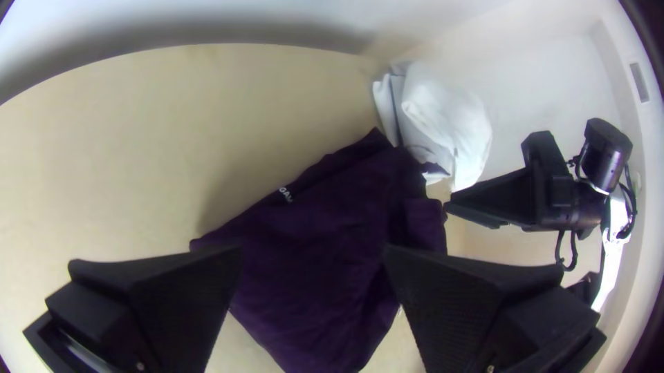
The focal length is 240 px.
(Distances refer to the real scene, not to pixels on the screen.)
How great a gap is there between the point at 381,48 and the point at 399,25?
0.507 ft

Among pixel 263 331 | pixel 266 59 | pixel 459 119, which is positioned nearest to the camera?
pixel 263 331

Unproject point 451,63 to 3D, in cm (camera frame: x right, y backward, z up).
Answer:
(56.0, -76.2, 52.7)

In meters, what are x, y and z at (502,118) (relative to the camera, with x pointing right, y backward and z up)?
(0.804, -0.756, 0.313)

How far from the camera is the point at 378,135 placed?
34.1 cm

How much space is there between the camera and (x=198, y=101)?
222mm

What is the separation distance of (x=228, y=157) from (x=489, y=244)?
106.7cm

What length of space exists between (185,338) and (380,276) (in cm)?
21.9

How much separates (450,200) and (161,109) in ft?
0.934

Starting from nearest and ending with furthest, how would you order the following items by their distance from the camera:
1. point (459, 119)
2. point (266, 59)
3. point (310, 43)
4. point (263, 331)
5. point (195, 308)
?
1. point (195, 308)
2. point (263, 331)
3. point (266, 59)
4. point (459, 119)
5. point (310, 43)

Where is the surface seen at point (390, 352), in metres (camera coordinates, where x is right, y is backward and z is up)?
(0.130, -0.328, -0.279)

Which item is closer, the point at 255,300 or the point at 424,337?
the point at 424,337

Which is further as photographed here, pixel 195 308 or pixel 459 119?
pixel 459 119

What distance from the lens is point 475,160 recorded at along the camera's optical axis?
0.414 meters

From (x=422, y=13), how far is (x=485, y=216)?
72.9 cm

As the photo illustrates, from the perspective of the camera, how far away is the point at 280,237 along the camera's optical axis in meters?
0.201

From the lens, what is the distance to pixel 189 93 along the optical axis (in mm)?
217

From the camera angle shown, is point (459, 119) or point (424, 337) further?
point (459, 119)

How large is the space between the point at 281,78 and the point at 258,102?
0.059 m

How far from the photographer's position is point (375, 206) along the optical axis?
264 millimetres

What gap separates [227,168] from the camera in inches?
9.13

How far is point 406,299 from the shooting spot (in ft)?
0.284

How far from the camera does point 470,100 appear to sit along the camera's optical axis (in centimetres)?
40.5
